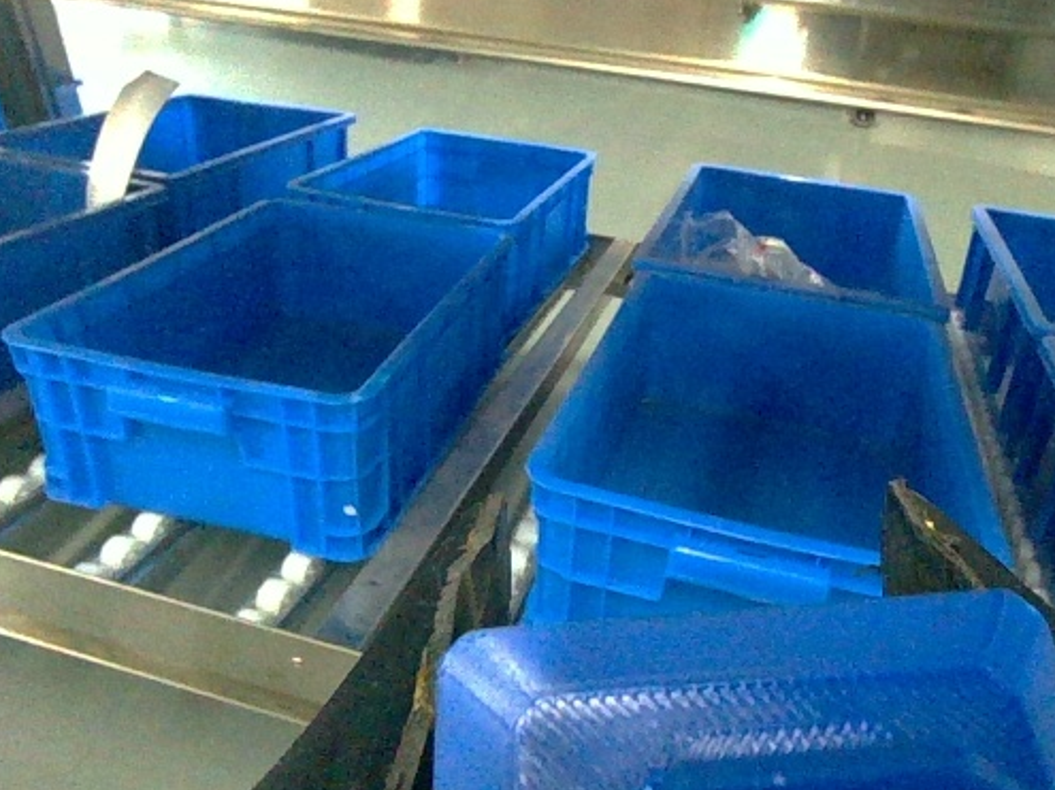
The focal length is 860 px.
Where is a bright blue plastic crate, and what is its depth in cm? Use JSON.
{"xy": [177, 422], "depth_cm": 66.9}
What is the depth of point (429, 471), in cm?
81.5
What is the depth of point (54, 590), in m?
0.683
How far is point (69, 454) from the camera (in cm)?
71.3
